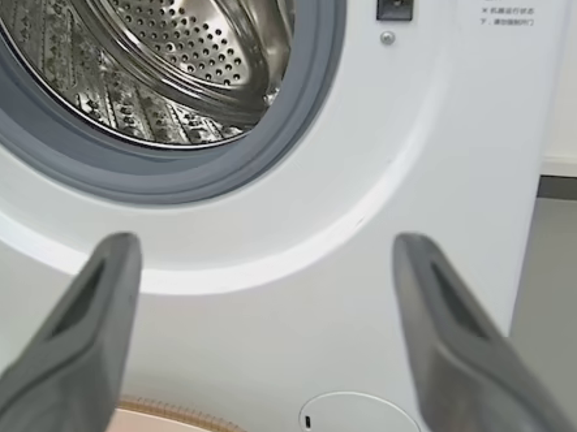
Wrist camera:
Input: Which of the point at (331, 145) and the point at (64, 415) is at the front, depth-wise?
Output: Should be the point at (64, 415).
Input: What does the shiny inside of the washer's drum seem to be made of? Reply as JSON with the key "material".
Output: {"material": "metal"}
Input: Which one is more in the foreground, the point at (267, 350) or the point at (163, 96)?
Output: Closer: the point at (267, 350)
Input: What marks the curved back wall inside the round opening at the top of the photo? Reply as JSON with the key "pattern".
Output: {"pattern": "many small round holes"}
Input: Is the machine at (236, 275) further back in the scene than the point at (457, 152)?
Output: Yes
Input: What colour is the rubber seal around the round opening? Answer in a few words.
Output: Grey
